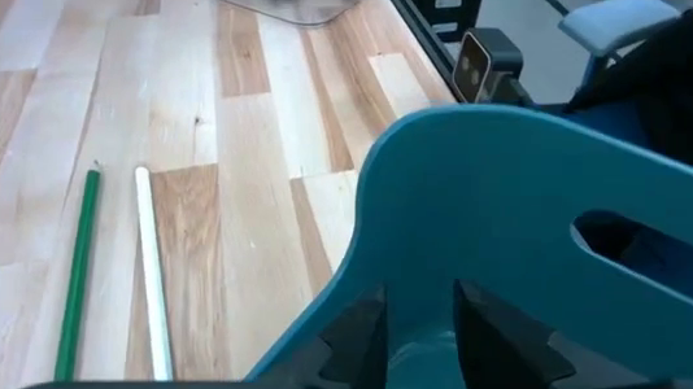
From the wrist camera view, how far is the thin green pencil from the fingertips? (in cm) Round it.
18 centimetres.
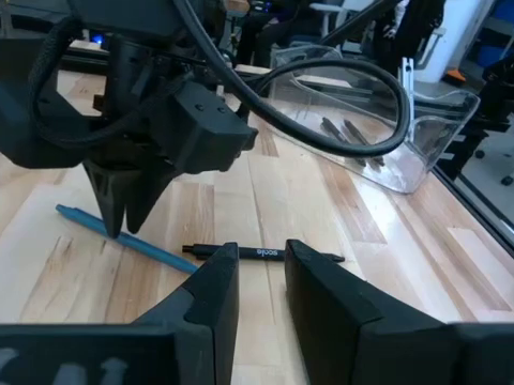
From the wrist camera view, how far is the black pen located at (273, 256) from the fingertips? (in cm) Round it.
20 centimetres.
